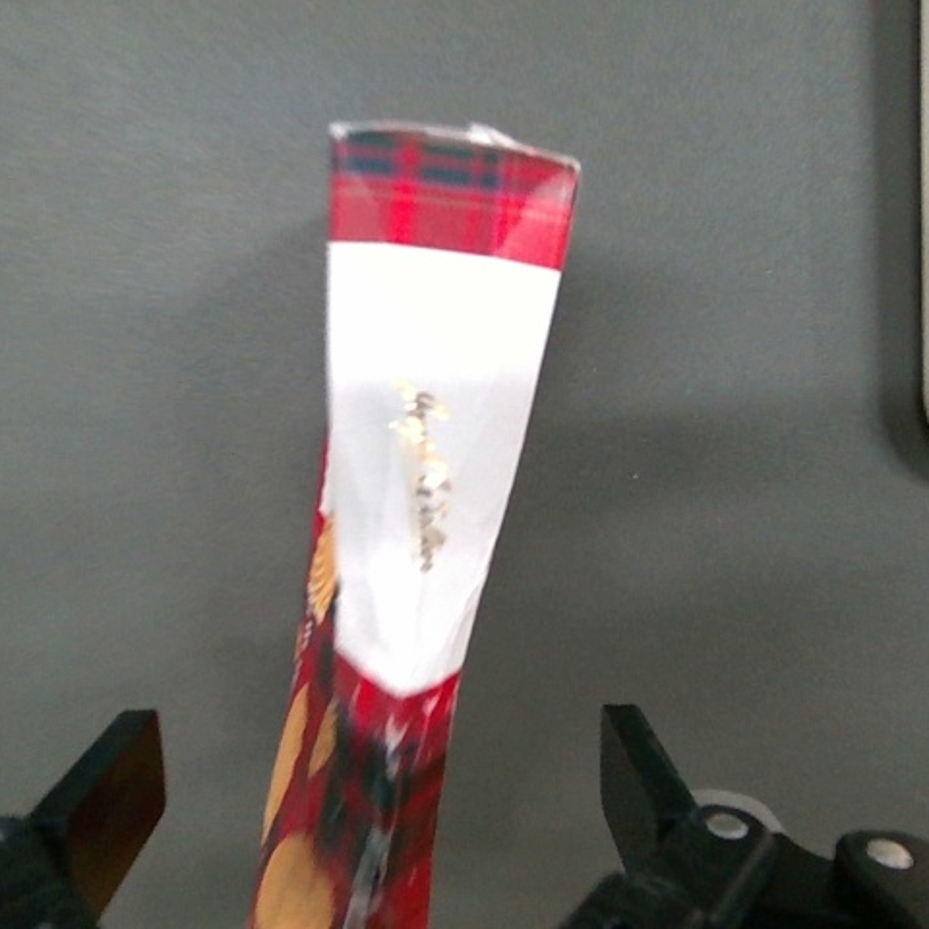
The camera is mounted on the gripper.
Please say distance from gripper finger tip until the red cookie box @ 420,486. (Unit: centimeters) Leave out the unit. 6.5
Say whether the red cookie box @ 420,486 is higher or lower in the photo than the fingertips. higher
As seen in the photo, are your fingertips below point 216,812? no
